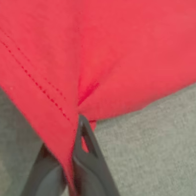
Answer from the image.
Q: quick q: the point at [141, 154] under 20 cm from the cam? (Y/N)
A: Y
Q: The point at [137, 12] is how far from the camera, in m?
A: About 0.197 m
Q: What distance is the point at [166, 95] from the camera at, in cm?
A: About 18.4 cm
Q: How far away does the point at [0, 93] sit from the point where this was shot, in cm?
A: About 11.8 cm
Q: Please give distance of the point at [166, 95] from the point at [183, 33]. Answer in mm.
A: About 58 mm
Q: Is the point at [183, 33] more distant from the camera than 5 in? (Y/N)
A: Y
